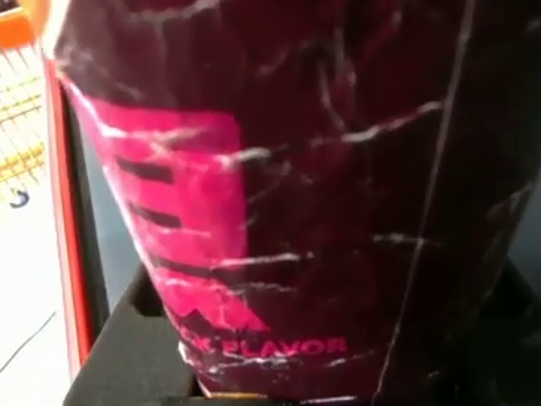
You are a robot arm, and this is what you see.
**In this picture, how far from the camera is point (11, 38)? Reply in plain English.**
The scene depth at point (11, 38) is 614 mm.

**In this picture, how far from the camera is point (84, 276)? Reply in plain English.**
The scene depth at point (84, 276) is 193 mm.

**In this picture, how far from the camera is point (534, 227)? Reply in plain English.**
The scene depth at point (534, 227) is 202 mm.

**In this picture, how far from the camera is point (528, 244)? Reply in plain English.**
The scene depth at point (528, 244) is 198 mm.

**Point (528, 244) to point (534, 227), how far? Reply in plain English.**
Measured in 3D, the distance from point (528, 244) to point (534, 227) is 9 mm.

**Distance from point (11, 38) to point (84, 276)? Reply in plain English.**
Measured point to point, point (84, 276) and point (11, 38) are 547 mm apart.

